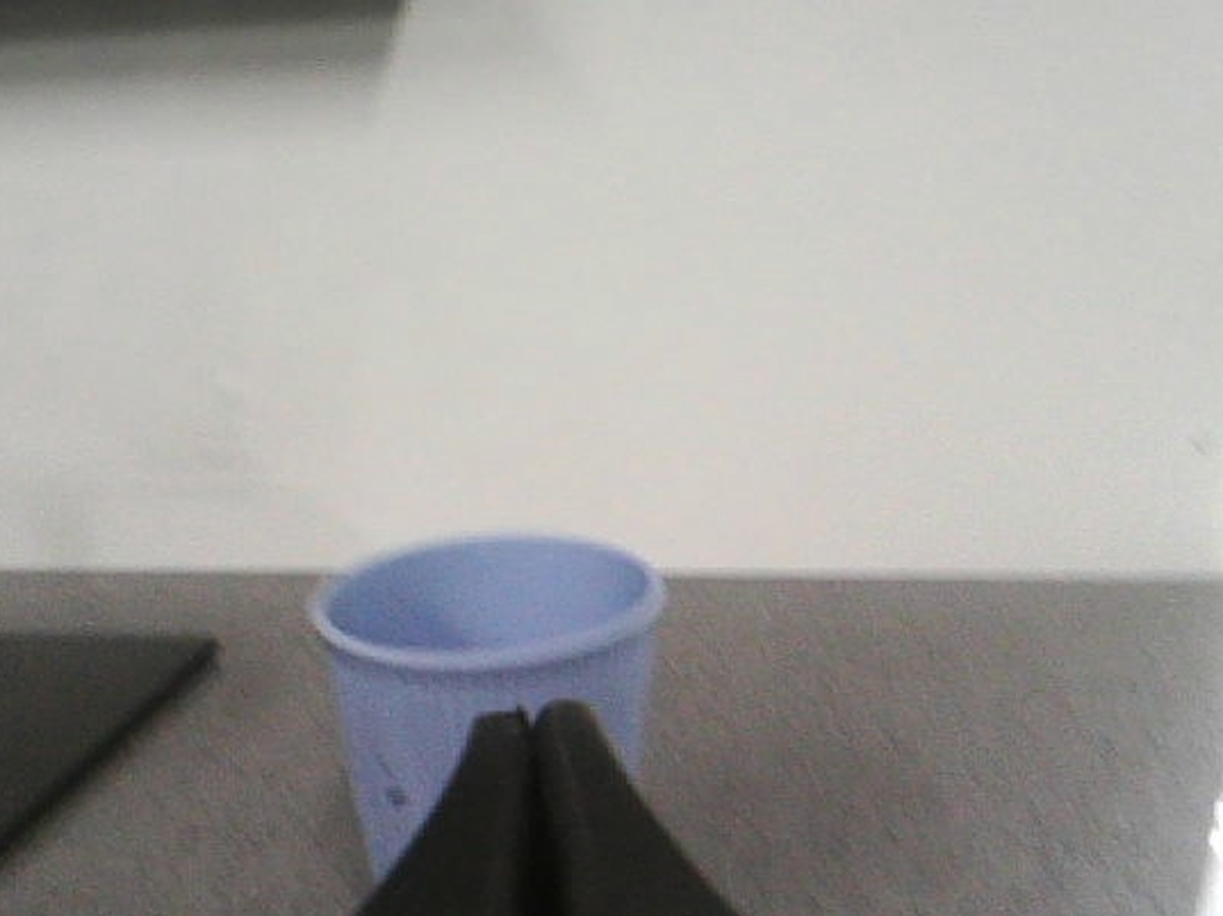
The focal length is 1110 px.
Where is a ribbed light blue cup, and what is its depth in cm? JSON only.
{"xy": [447, 634], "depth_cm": 30.1}
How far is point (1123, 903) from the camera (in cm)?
31.0
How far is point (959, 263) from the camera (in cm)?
51.1
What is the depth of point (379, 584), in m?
0.287
